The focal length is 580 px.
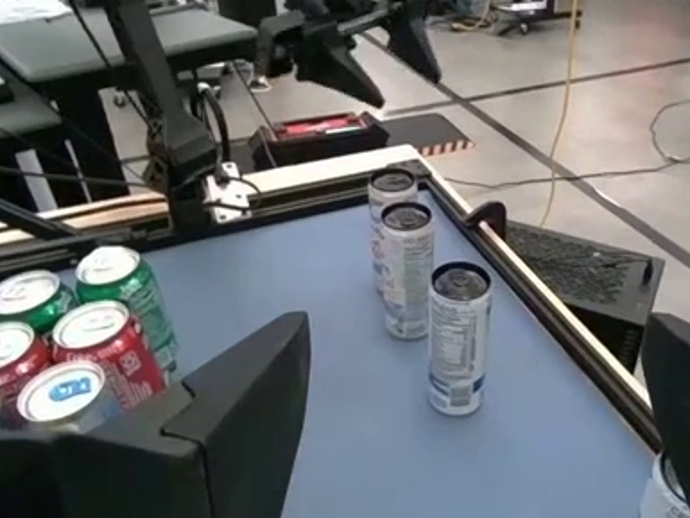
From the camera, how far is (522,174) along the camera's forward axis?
8.989 ft

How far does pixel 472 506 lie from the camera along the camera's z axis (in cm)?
50.5

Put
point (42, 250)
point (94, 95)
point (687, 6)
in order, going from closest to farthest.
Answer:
point (42, 250)
point (94, 95)
point (687, 6)

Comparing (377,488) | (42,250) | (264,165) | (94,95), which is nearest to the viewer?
(377,488)

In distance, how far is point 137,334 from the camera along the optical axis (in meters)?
0.50

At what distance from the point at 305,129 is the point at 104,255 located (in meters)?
1.85

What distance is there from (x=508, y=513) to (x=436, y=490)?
6.6 cm

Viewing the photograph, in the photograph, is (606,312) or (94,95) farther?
(94,95)

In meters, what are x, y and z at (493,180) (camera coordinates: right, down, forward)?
(0.719, -0.380, 2.712)

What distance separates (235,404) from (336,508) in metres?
0.49

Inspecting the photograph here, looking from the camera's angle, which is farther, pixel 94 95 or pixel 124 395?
pixel 94 95

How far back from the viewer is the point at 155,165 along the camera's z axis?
0.84m

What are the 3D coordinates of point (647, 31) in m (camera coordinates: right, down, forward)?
(2.592, -1.958, 4.567)

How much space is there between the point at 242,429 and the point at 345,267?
2.383 feet

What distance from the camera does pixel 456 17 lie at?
4923 mm

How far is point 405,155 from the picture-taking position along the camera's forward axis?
1.06 meters

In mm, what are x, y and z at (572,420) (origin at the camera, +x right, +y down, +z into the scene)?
(230, 163, 561)

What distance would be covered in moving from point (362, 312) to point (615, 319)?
601mm

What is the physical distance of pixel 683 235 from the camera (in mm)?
2216

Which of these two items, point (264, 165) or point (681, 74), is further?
point (681, 74)

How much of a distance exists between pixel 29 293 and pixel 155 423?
0.52 m

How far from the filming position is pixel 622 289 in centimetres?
111.6

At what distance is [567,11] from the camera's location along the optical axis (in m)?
4.93
